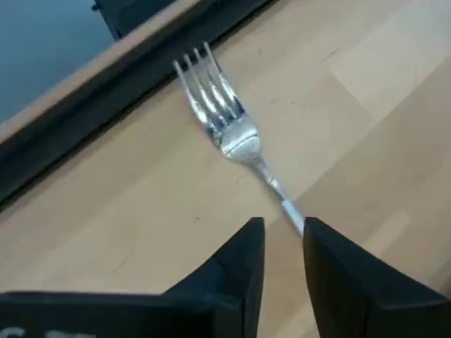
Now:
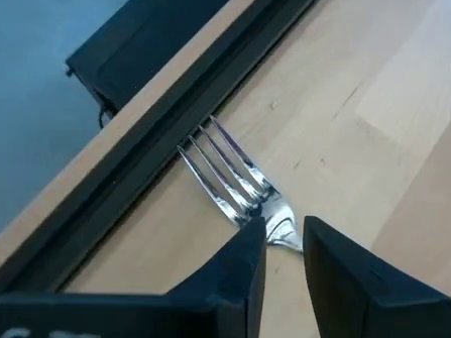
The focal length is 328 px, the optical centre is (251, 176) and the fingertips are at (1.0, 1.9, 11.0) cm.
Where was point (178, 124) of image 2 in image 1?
[177, 47]
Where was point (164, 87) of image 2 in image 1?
[173, 14]
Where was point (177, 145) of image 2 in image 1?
[173, 64]
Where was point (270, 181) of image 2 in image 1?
[243, 105]
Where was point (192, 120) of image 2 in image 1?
[190, 46]
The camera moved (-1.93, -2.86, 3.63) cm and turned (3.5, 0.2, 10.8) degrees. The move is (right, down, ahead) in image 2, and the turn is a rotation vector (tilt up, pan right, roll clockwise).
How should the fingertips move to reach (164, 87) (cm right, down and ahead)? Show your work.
In image 1: (173, 14)
Lens distortion: small
Without the rotation = (173, 14) rotated by (-3.5, -0.2, -10.8) degrees = (147, 55)
Disparity in y = 55 - 87 = -32 px
Pixels from centre = 55 - 176 = -121 px
Depth = (focal length * move down - pixels from centre * move ahead) / disparity = (328 * (-2.86) - (-121) * 3.63) / (-32) = (-938.08 - (-439.23)) / (-32) = -498.85 / (-32) = 15.6 cm
Right of the camera = (x - centre x) * depth / focal length = (164 - 251) * 15.6 / 328 = -4.1 cm
Down from the camera = (y - centre y) * depth / focal length = (87 - 176) * 15.6 / 328 = -4.2 cm
From the fingertips = (right, down, depth) - fingertips = (-4.1, -4.2, 15.6) - (1.0, 1.9, 11.0) = (-5.1, -6.1, 4.6) cm
Is that point where the fingertips would close? no
